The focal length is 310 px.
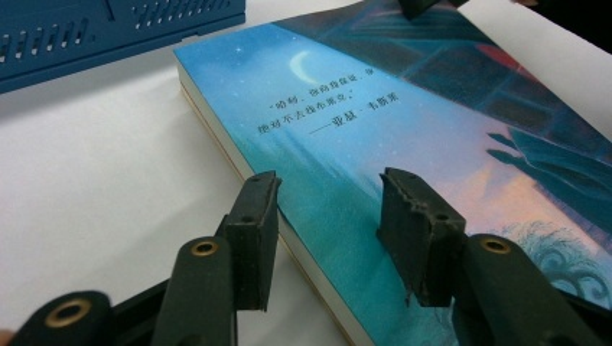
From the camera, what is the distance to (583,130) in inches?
6.44

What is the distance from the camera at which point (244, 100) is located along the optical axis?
0.394 feet

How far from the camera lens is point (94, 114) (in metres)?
0.154

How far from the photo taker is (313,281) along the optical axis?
0.099m

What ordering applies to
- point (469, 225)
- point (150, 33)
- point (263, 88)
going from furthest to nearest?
point (150, 33)
point (263, 88)
point (469, 225)

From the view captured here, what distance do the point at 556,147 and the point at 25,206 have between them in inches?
9.33

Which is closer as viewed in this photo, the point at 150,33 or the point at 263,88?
the point at 263,88

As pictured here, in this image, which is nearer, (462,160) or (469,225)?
(469,225)

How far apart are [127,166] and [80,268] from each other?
47mm

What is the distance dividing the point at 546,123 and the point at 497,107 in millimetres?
28

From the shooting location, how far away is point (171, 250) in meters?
0.125

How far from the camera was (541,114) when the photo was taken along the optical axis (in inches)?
6.50

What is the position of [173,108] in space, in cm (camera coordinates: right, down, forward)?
(-7.0, -3.4, 16.6)

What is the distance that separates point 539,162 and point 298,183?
0.116 meters

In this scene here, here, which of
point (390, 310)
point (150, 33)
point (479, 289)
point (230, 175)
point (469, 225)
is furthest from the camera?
point (150, 33)

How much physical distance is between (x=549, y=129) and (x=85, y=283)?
0.723 feet

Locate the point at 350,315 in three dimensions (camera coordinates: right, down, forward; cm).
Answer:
(1.2, 3.9, 8.6)

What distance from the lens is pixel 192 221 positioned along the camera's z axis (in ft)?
0.439

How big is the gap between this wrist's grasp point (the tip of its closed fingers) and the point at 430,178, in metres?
0.038

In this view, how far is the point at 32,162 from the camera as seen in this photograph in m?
0.135

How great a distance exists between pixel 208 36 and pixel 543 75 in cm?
26.1

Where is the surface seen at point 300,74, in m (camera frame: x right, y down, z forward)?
(-0.002, -0.044, 0.140)

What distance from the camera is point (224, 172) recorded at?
150mm

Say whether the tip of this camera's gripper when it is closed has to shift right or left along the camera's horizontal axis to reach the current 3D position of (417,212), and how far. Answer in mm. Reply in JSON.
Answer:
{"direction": "right", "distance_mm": 17}

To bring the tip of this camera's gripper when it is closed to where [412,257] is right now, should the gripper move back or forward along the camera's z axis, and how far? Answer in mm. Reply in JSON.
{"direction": "back", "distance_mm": 36}

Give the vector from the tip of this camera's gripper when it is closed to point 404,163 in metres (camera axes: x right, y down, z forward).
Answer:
(0.028, -0.011, 0.006)
